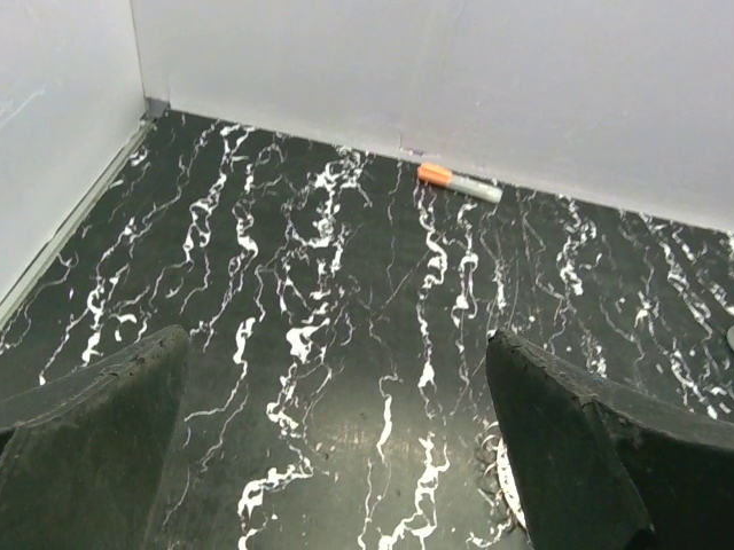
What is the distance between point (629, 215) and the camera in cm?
73.4

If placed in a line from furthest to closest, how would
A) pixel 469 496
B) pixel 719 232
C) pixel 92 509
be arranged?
pixel 719 232, pixel 469 496, pixel 92 509

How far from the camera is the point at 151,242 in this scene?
0.52m

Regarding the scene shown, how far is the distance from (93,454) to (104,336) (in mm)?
385

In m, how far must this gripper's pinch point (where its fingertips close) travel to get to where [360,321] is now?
0.35

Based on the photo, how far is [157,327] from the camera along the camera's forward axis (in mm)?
447

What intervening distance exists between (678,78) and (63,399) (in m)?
0.75

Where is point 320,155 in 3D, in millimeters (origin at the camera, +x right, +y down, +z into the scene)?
(-65, -165, 683)

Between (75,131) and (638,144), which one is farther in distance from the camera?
(638,144)

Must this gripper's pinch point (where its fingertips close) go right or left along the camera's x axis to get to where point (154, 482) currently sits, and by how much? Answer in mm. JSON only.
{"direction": "left", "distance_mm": 44}

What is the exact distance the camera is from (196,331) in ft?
1.49

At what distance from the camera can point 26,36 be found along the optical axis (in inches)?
17.15

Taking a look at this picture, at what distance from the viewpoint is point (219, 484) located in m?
0.37

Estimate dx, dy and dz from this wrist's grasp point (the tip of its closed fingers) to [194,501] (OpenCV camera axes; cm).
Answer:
(-11.8, 14.7, 20.6)

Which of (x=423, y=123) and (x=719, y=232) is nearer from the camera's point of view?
(x=423, y=123)

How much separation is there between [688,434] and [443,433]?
14.92 inches

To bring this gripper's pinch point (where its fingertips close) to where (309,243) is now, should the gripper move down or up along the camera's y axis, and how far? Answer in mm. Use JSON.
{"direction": "up", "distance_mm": 55}

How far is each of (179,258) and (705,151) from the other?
70.4cm

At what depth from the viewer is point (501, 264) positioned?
603 millimetres

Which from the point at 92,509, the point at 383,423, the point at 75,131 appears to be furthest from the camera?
the point at 75,131

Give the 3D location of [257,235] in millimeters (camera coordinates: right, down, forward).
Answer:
(-123, -44, 553)

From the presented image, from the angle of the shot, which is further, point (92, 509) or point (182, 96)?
point (182, 96)

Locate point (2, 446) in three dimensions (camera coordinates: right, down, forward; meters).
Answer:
(-0.051, 0.024, 0.066)

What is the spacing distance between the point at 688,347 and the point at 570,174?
0.29 metres

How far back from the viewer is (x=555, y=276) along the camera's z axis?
607mm

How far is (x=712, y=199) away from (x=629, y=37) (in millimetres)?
298

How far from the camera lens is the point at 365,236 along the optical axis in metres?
0.59
